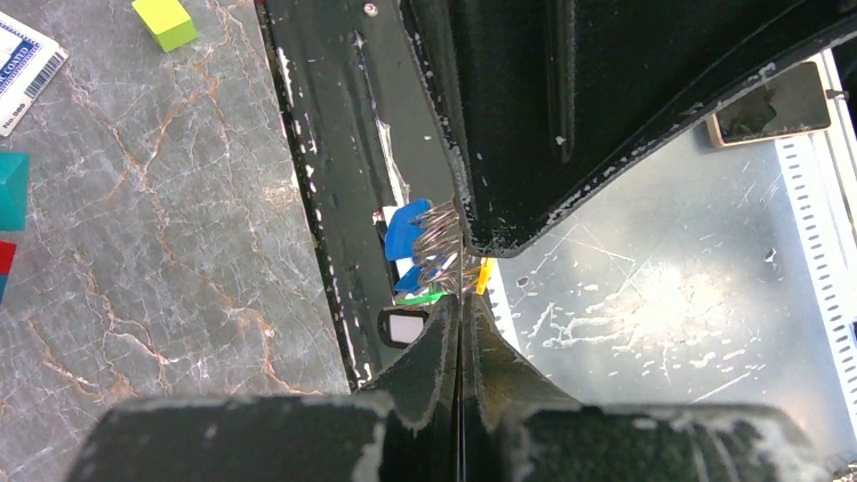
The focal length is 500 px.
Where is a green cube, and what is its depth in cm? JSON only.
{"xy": [161, 11], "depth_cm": 31.7}
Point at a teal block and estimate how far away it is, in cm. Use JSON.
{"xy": [0, 166], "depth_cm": 29.3}
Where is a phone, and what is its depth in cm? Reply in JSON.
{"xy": [784, 109], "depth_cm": 50.3}
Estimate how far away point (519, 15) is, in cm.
8.1
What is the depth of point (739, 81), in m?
0.08
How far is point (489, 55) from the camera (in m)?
0.09
